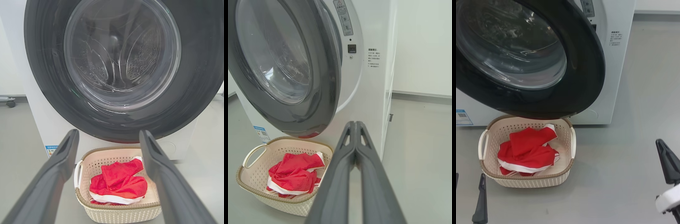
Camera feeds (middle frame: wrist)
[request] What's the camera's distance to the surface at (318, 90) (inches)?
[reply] 12.9 in
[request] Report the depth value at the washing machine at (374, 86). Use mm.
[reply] 421 mm
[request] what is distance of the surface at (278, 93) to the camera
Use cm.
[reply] 53.7 cm
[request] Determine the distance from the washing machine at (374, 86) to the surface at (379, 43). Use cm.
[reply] 10.8 cm
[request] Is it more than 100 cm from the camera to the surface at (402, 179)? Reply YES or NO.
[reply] NO
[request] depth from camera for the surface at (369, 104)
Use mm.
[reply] 457 mm
